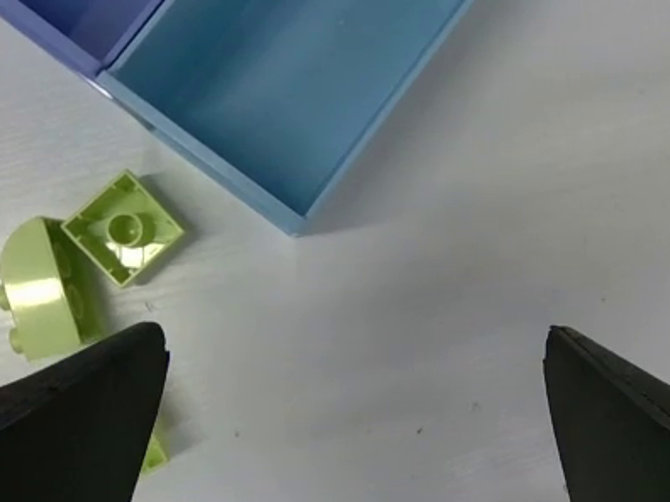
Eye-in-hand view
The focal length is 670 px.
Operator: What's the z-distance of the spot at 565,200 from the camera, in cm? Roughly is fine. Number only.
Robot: 29
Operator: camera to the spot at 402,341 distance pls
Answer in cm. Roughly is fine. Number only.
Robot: 28
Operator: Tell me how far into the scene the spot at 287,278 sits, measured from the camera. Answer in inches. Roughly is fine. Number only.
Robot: 11
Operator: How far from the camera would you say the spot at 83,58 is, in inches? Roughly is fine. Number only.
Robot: 8
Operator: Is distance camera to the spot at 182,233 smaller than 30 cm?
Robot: yes
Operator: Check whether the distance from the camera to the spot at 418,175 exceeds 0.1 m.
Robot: yes
